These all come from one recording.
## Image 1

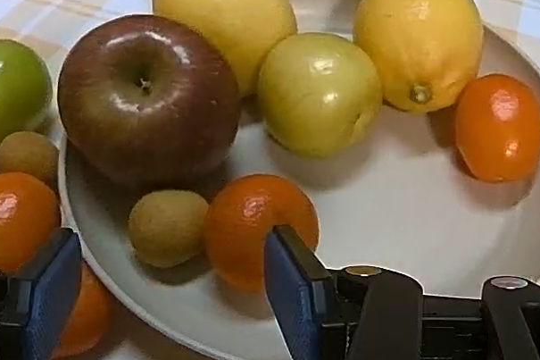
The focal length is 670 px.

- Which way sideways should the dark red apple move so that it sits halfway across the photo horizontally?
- right
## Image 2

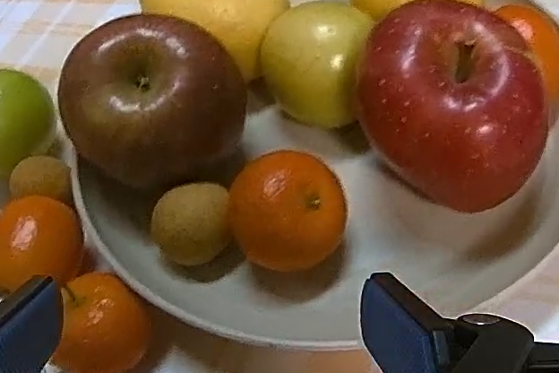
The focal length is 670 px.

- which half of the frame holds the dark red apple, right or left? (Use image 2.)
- right
